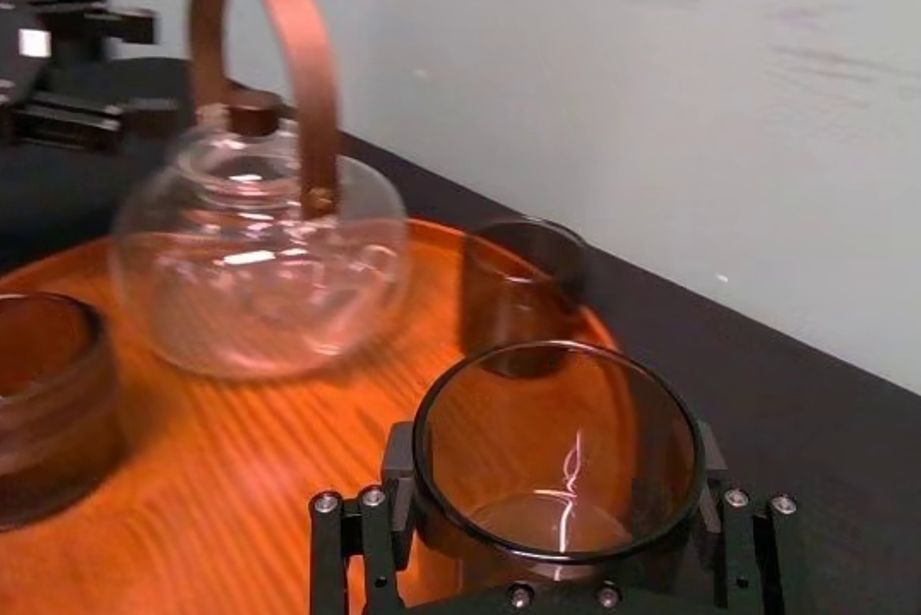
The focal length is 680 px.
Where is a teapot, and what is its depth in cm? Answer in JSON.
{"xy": [257, 250], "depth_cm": 29.4}
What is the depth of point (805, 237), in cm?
39.6
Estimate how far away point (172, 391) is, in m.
0.31
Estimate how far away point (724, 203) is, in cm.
42.3
